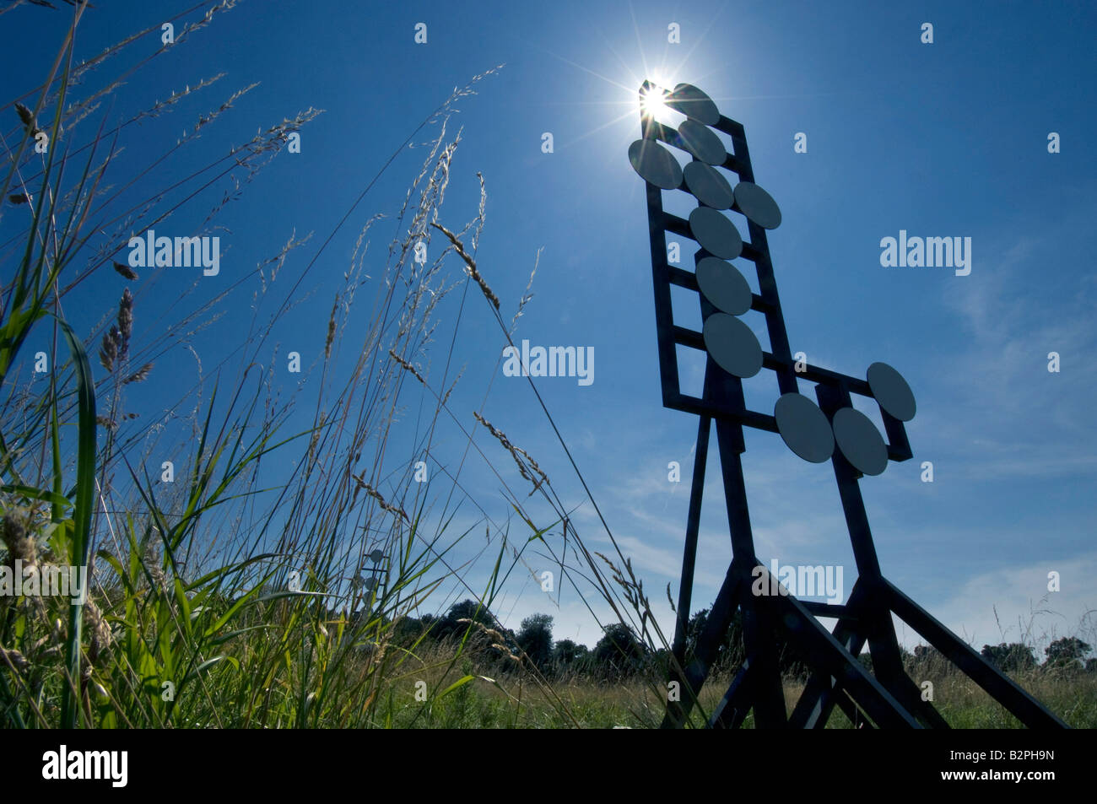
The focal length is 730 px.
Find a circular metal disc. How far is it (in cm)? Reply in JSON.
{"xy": [804, 428], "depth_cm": 430.6}
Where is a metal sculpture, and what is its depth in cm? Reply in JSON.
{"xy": [800, 437], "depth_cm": 425.5}
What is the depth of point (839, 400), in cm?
468.6
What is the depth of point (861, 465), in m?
4.468
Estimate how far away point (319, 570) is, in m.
2.653
